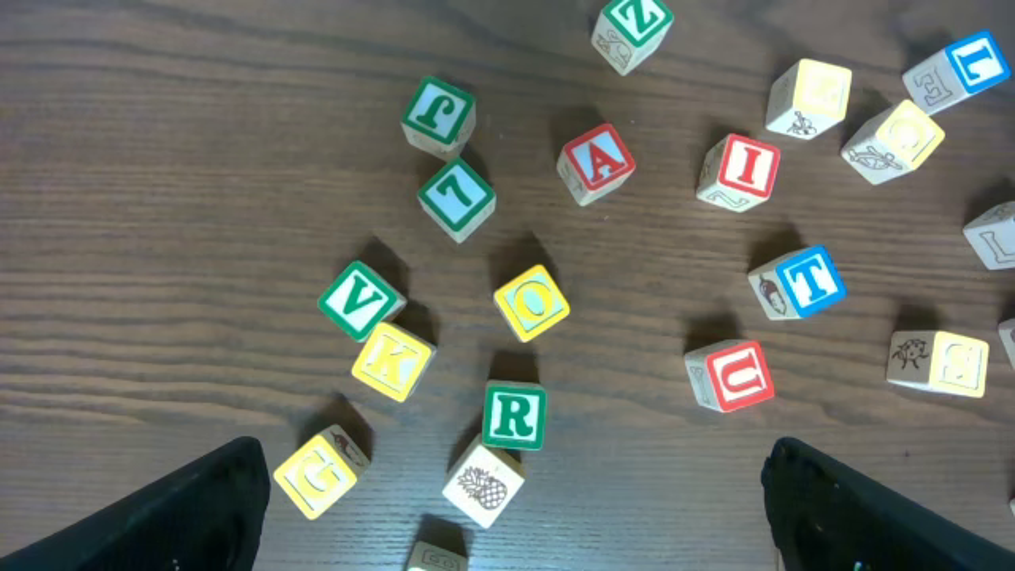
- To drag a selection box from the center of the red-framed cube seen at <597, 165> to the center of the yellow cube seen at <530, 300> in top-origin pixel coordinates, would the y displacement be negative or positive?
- Positive
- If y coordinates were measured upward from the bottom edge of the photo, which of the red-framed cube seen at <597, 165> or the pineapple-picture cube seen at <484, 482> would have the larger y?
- The red-framed cube
